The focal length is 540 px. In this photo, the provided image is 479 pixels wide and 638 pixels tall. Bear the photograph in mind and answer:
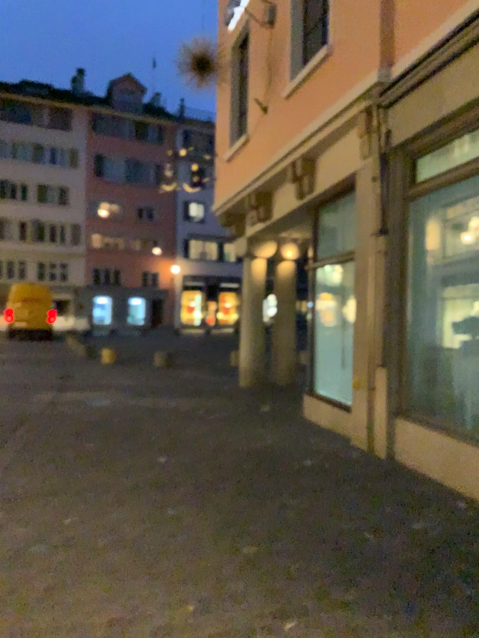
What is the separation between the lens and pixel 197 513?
360cm

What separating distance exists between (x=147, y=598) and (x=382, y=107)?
443 centimetres

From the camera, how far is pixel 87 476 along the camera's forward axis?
14.6ft

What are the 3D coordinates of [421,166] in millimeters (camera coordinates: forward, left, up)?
(4734, -1606, 1273)

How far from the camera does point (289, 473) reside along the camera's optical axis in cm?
451

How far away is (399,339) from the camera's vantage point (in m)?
4.93

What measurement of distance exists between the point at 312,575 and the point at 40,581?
137cm

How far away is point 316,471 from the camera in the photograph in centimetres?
457

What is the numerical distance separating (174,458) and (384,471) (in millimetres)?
1874

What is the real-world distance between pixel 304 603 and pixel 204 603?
46cm

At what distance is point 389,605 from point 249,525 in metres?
1.12

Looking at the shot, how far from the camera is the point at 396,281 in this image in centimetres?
494

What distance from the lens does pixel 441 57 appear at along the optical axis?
4.05 meters

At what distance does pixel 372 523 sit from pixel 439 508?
0.57 meters

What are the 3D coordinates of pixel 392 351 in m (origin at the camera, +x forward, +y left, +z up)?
(4.93, -1.40, -0.36)

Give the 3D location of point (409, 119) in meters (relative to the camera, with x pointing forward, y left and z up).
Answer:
(4.57, -1.44, 1.63)

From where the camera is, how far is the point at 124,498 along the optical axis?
3.89 meters

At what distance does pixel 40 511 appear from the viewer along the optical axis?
366 cm
